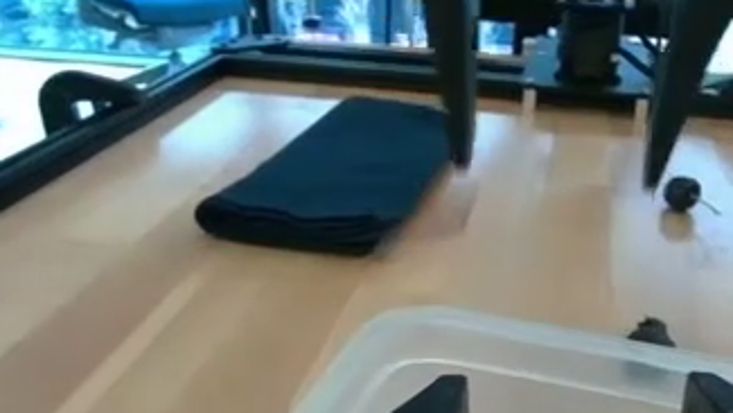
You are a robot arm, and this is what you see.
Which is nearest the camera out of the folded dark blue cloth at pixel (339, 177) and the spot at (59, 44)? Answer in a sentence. When the folded dark blue cloth at pixel (339, 177) and the spot at (59, 44) are compared by distance to the camera, the closer is the folded dark blue cloth at pixel (339, 177).
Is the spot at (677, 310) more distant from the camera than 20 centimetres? yes
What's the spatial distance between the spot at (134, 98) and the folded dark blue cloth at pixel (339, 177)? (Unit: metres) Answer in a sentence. A string stretched from the spot at (134, 98) to the folded dark blue cloth at pixel (339, 177) would measure 0.234 metres.
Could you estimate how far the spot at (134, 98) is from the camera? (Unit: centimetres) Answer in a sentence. Measured from the camera, the spot at (134, 98) is 66.8 centimetres away.
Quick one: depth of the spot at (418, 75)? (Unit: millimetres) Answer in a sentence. The distance from the camera to the spot at (418, 75) is 763 millimetres.
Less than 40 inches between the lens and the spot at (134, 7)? no
